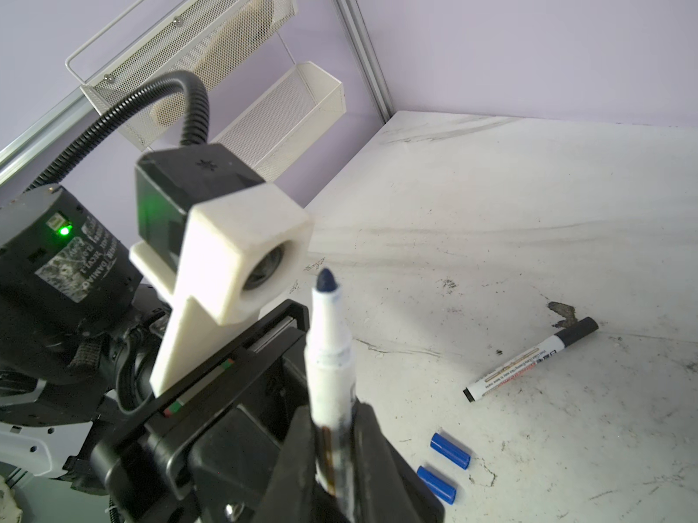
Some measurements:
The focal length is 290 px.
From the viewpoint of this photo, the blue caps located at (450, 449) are 0.290 meters away.
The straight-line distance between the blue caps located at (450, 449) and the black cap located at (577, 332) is 0.160 meters.
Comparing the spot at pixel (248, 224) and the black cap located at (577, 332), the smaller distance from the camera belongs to the spot at pixel (248, 224).
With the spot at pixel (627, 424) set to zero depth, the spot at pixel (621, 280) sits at 0.059 meters.
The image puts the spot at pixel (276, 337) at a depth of 0.139 meters.
